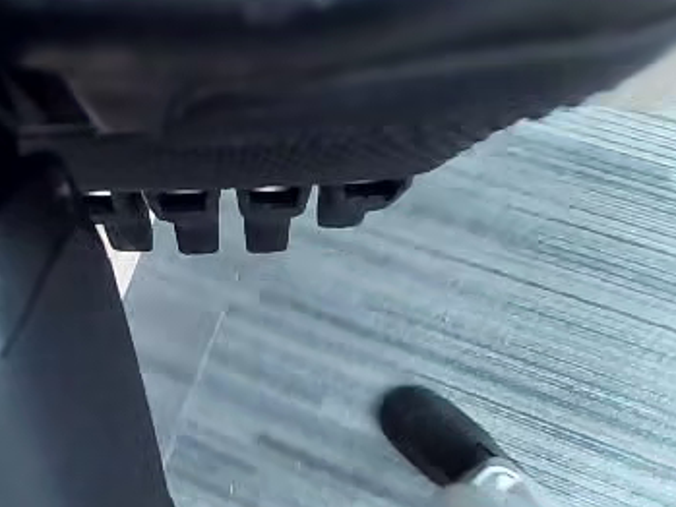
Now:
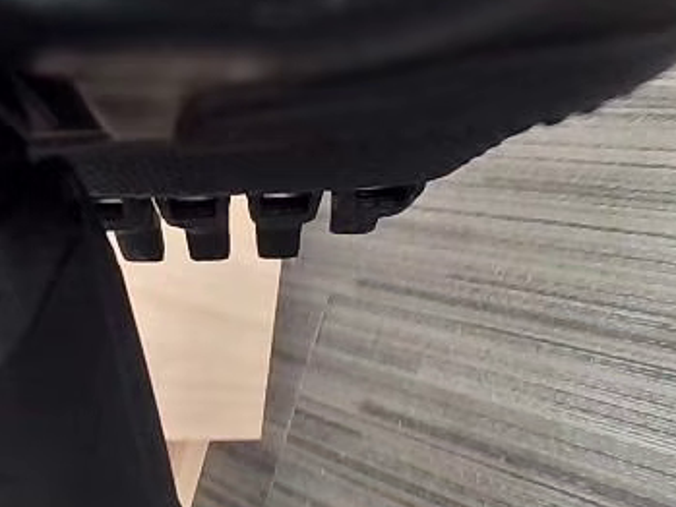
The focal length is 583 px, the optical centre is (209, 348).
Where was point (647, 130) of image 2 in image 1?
[575, 185]
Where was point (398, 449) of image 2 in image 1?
[295, 489]
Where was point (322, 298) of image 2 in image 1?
[217, 311]
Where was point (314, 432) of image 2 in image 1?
[199, 463]
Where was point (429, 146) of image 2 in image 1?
on the gripper
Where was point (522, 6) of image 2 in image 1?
on the gripper
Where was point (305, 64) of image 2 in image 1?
on the gripper
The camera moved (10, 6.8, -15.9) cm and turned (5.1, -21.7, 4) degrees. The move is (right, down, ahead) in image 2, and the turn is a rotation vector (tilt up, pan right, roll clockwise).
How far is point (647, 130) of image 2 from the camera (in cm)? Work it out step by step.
In image 1: (575, 185)
Lens distortion: small
With the camera's turn undone = (575, 185) rotated by (-5.1, 21.7, -4) degrees = (966, 141)
Shift in x = 966 - 647 = 319 px
Pixels from centre = 966 - 209 = 757 px
Depth = (focal length * move right - pixels from centre * move ahead) / shift = (583 * 10 - 757 * (-15.9)) / 319 = (5830 - (-12036.3)) / 319 = 17866.3 / 319 = 56.0 cm
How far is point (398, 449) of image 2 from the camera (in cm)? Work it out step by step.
In image 1: (295, 489)
Lens distortion: small
With the camera's turn undone = (295, 489) rotated by (-5.1, 21.7, -4) degrees = (568, 555)
Shift in x = 568 - 398 = 170 px
Pixels from centre = 568 - 209 = 359 px
Depth = (focal length * move right - pixels from centre * move ahead) / shift = (583 * 10 - 359 * (-15.9)) / 170 = (5830 - (-5708.1)) / 170 = 11538.1 / 170 = 67.9 cm
